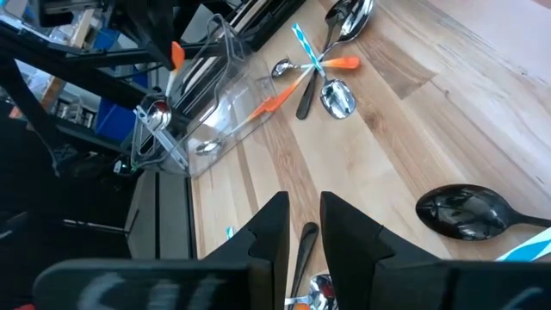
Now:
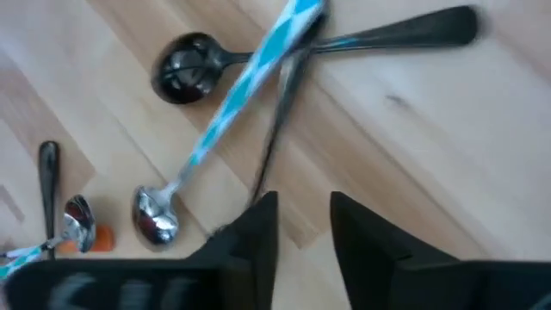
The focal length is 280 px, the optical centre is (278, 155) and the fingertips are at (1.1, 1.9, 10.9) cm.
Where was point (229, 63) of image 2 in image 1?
[517, 221]
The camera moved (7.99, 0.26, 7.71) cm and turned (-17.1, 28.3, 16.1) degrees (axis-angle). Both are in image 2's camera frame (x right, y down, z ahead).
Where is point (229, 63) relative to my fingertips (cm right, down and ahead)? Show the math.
Match in image 1: (517, 221)
Lens distortion: small
Without the rotation = (517, 221) rotated by (17.1, -28.3, -16.1) degrees = (336, 94)
Parallax in x = 336 − 229 = 107 px
Pixels from centre = 336 − 278 = 58 px
Depth = (focal length × move right − pixels from centre × move ahead) ÷ parallax = (280 × 7.99 − 58 × 7.71) ÷ 107 = (2237.2 − 447.18) ÷ 107 = 1790.02 ÷ 107 = 16.7 cm
Right of the camera = (x − centre x) × depth ÷ focal length = (229 − 278) × 16.7 ÷ 280 = -2.9 cm
Down from the camera = (y − centre y) × depth ÷ focal length = (63 − 155) × 16.7 ÷ 280 = -5.5 cm
From the fingertips = (right, down, depth) − fingertips = (-2.9, -5.5, 16.7) − (1.1, 1.9, 10.9) = (-4.0, -7.4, 5.8) cm
Between the fingers? no
